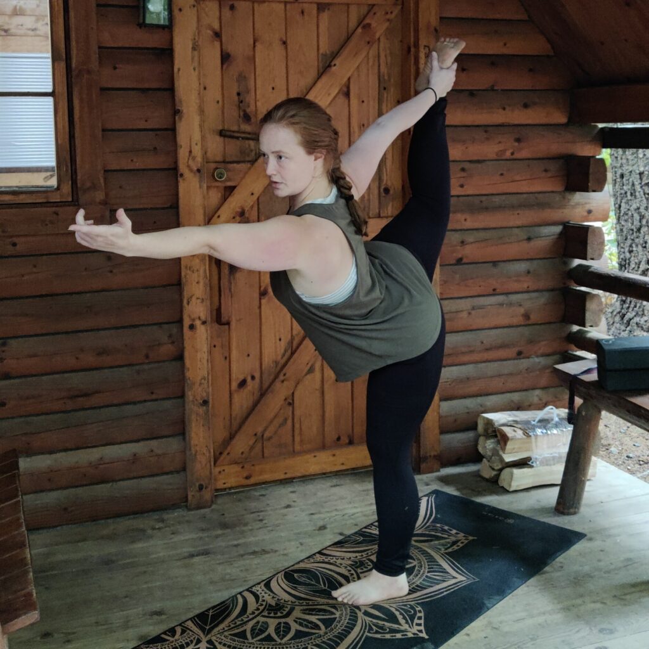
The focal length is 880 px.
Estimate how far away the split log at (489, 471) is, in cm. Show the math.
Opposite edges: (479, 465), (498, 479)
True span: about 11.4 cm
Apparent span = sqrt((498 - 479)^2 + (479 - 465)^2) = 24 px
Distance from the camera = focal length * true span / apparent span = 880 * 11.4 / 24 = 418.0 cm
